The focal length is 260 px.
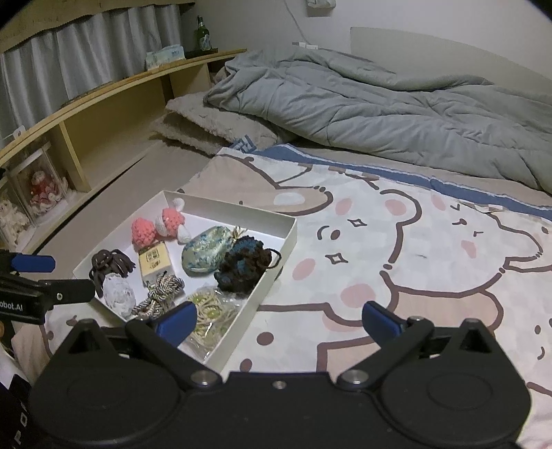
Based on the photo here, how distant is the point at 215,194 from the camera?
0.558 meters

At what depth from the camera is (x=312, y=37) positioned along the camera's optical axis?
3.044ft

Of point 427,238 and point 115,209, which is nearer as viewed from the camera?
point 427,238

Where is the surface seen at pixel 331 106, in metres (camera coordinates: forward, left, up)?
(0.661, -0.141, 0.384)

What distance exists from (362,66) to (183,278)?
0.992m

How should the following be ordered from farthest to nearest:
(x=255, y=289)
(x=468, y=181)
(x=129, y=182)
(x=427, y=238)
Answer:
(x=129, y=182), (x=468, y=181), (x=427, y=238), (x=255, y=289)

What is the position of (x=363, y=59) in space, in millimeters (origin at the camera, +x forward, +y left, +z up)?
(873, -353, 779)

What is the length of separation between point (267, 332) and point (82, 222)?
602mm

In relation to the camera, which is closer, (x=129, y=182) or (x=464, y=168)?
(x=464, y=168)

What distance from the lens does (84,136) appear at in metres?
0.699

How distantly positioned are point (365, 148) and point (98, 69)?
1062mm

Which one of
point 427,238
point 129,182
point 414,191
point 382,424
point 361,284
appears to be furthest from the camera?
point 129,182

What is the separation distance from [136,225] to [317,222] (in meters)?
0.328

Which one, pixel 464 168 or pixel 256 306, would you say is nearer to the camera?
pixel 256 306

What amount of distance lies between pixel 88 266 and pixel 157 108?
0.953 metres

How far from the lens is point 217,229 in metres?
0.412

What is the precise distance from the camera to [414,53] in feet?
2.534

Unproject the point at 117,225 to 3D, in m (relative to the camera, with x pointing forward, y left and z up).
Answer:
(0.529, 0.395, 0.035)

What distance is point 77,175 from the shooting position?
1.888 ft

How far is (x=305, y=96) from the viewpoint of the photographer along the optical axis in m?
0.670

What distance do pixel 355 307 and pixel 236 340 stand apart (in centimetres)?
15.5

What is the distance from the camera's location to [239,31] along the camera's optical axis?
1.005 meters

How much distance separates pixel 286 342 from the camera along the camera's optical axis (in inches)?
11.43
